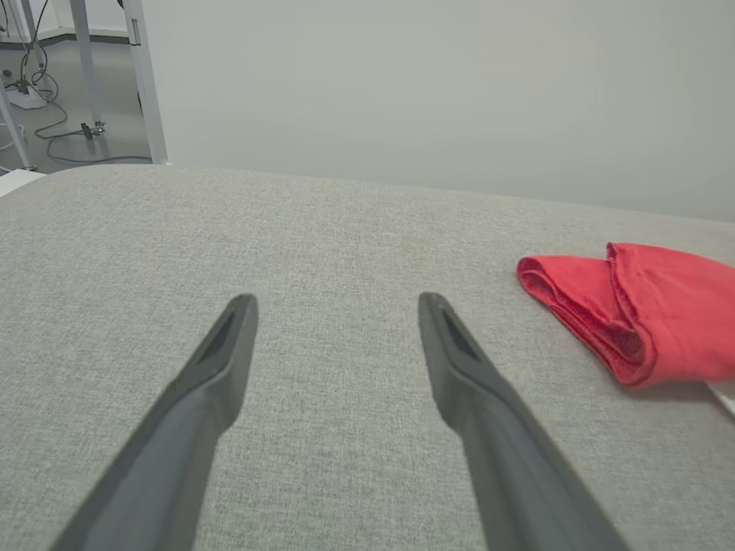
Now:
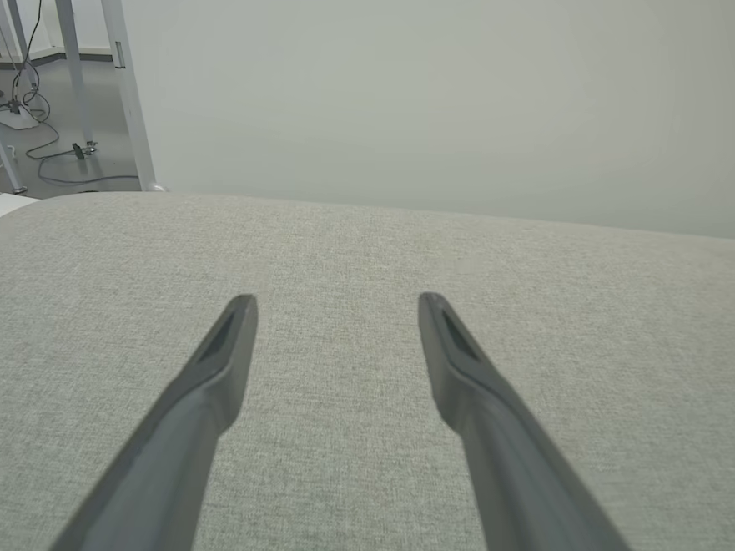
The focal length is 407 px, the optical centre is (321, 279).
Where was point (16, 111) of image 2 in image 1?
[24, 91]
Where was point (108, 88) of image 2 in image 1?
[119, 70]
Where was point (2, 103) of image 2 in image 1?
[11, 83]
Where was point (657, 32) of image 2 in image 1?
[662, 20]
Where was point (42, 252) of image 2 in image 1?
[69, 215]
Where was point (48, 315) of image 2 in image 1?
[79, 270]
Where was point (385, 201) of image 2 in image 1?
[392, 182]
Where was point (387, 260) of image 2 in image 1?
[395, 228]
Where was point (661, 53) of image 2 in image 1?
[665, 39]
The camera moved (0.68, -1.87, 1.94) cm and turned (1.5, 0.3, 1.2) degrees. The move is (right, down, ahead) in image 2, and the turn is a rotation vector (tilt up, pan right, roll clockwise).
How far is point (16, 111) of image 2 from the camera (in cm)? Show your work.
In image 1: (24, 91)
Lens distortion: too large to triangulate
Estimated depth ≈ 162.0 cm
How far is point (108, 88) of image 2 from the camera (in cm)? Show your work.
In image 1: (119, 70)
Lens distortion: small
Without the rotation = (119, 70) rotated by (-1.5, -0.3, -1.2) degrees = (115, 87)
Parallax in x = 115 − 108 = 7 px, too small to triangulate
Estimated depth ≈ 209.2 cm
